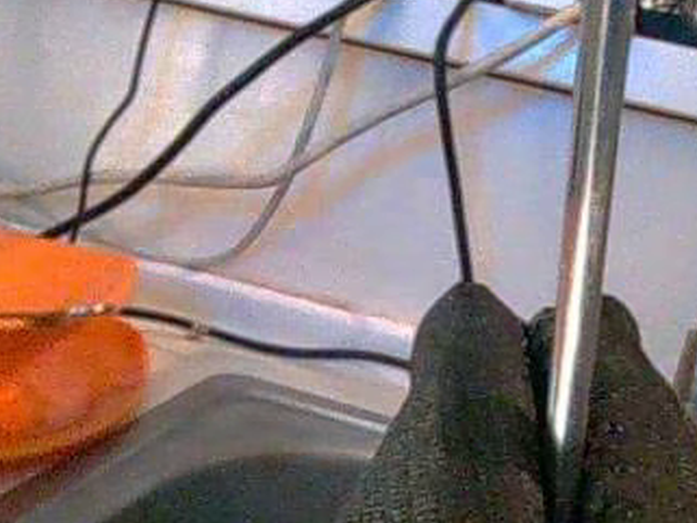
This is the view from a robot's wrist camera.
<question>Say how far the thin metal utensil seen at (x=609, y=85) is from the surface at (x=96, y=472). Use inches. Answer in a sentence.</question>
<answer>The actual distance between the thin metal utensil seen at (x=609, y=85) and the surface at (x=96, y=472) is close to 13.6in.</answer>
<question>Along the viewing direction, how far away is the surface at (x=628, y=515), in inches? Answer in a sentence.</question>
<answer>The range from the camera to the surface at (x=628, y=515) is 2.5in.</answer>
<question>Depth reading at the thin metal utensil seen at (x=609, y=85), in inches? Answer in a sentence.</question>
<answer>The camera sees the thin metal utensil seen at (x=609, y=85) at a depth of 2.7in.</answer>
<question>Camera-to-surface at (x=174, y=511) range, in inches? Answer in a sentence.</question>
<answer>Looking through the camera, the surface at (x=174, y=511) is about 15.2in away.</answer>
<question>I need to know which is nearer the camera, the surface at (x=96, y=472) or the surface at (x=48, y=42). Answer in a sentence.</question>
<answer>Comparing the surface at (x=96, y=472) with the surface at (x=48, y=42), the nearer to the camera is the surface at (x=96, y=472).</answer>
